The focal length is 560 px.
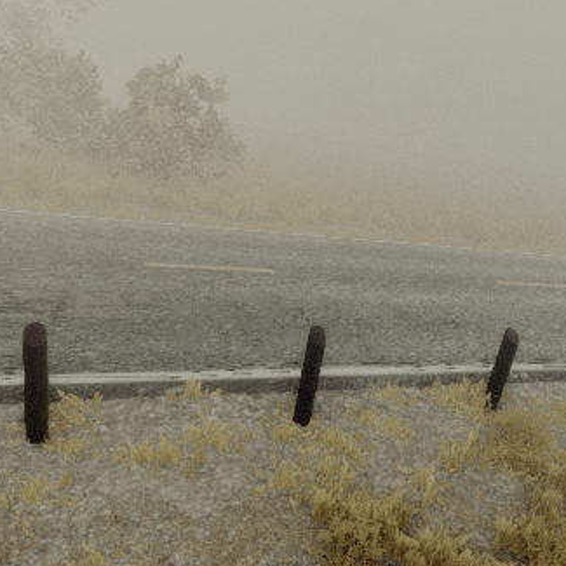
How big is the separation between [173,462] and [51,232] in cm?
681

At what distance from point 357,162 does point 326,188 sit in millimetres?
14114

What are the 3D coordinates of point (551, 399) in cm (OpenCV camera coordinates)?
(357, 157, 718)

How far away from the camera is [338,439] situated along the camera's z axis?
5513mm

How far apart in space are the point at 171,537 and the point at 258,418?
1918 mm

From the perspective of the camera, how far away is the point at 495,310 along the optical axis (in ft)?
33.0

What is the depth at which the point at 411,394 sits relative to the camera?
22.3ft

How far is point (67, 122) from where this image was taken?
17.9 meters

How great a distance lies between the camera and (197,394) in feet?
19.1

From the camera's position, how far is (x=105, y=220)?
39.9 ft

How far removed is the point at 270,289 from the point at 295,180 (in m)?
14.9

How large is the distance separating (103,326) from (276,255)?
4992mm

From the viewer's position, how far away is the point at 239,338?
7.17 metres

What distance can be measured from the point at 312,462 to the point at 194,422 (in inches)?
49.8

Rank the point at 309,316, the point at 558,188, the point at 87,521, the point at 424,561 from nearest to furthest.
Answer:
the point at 424,561 → the point at 87,521 → the point at 309,316 → the point at 558,188

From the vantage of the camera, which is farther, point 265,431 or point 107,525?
point 265,431

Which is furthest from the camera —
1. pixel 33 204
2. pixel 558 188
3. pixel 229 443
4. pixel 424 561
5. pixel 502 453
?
pixel 558 188

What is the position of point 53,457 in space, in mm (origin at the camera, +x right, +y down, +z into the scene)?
(-1960, 1503, 4683)

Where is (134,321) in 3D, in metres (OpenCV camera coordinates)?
(-1.87, 0.52, 7.13)

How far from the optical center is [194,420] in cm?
554

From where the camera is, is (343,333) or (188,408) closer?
(188,408)

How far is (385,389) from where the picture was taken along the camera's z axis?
6.60m

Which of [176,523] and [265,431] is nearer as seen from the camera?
[176,523]
